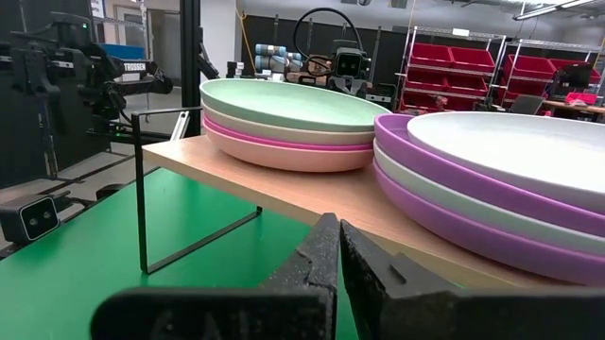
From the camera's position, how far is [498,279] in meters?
0.147

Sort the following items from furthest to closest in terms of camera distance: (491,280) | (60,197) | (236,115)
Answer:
(60,197)
(236,115)
(491,280)

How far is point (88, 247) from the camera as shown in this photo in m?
0.356

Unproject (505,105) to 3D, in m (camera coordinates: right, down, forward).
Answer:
(2.334, -0.773, 3.509)

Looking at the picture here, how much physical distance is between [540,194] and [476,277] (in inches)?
2.00

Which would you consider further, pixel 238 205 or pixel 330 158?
pixel 238 205

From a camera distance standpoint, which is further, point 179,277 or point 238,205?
point 238,205

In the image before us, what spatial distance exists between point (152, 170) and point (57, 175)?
97.80 inches

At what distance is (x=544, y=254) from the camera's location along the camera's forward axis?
0.133 meters

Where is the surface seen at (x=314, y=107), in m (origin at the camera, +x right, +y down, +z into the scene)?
(0.014, -0.078, 0.367)

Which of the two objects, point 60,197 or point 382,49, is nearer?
point 60,197

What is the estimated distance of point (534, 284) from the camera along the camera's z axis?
144mm

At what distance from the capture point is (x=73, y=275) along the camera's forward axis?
0.312m

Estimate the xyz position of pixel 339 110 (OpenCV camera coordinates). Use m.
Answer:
(0.043, -0.073, 0.359)

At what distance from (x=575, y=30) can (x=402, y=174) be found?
15.562 feet

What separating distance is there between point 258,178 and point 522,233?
168 millimetres

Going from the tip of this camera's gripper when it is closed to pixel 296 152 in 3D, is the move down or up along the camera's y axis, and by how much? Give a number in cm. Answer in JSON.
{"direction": "up", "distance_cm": 3.3}

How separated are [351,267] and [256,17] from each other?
3.858 m

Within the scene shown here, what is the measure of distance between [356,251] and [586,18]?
4.937m

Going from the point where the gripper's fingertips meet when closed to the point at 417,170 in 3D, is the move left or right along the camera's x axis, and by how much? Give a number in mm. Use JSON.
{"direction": "right", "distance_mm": 51}

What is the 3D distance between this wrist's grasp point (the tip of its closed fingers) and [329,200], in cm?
10.4

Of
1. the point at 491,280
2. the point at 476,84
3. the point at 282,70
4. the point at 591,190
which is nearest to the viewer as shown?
the point at 591,190

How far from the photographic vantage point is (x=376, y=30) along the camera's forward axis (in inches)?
140.78

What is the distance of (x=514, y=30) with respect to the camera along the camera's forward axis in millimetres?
3529

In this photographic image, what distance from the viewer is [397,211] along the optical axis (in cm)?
20.7

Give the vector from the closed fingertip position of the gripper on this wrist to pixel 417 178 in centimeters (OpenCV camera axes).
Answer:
(5.1, -1.5, 5.6)

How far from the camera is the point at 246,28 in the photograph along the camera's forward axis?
3.482 meters
